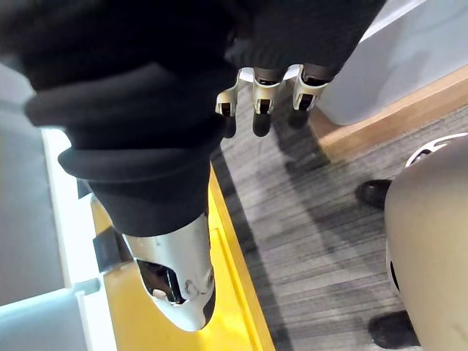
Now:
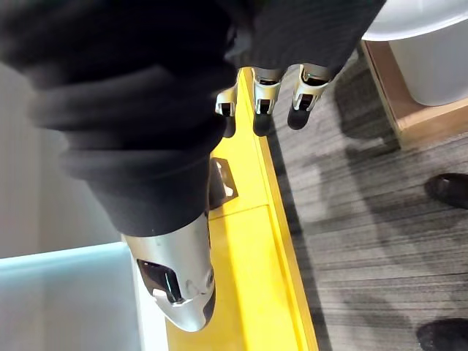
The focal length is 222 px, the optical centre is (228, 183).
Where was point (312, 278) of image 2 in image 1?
[272, 295]
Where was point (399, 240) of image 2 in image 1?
[342, 246]
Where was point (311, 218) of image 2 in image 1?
[264, 233]
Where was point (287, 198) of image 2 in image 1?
[238, 217]
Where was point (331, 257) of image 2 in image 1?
[286, 270]
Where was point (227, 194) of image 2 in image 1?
hidden
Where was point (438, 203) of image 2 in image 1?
[368, 208]
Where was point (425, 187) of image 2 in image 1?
[356, 194]
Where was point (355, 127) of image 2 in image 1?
[291, 145]
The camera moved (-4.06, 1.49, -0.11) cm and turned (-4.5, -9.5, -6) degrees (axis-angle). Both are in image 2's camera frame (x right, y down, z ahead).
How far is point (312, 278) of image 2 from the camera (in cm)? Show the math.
Same point in image 1: (272, 295)
Lens distortion: small
Corrected for the turn = (272, 295) rotated by (4.5, 9.5, 6) degrees = (298, 284)
Disparity in x = 298 - 312 = -14 px
Pixels from centre = 298 - 228 = 70 px
Depth = (focal length × move right - pixels from centre × move ahead) / disparity = (222 × (-4.06) - 70 × (-0.11)) / (-14) = (-901.32 - (-7.7)) / (-14) = -893.62 / (-14) = 63.8 cm
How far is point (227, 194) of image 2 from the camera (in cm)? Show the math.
Same point in image 1: hidden, so can't triangulate
Estimated depth ≈ 56.7 cm
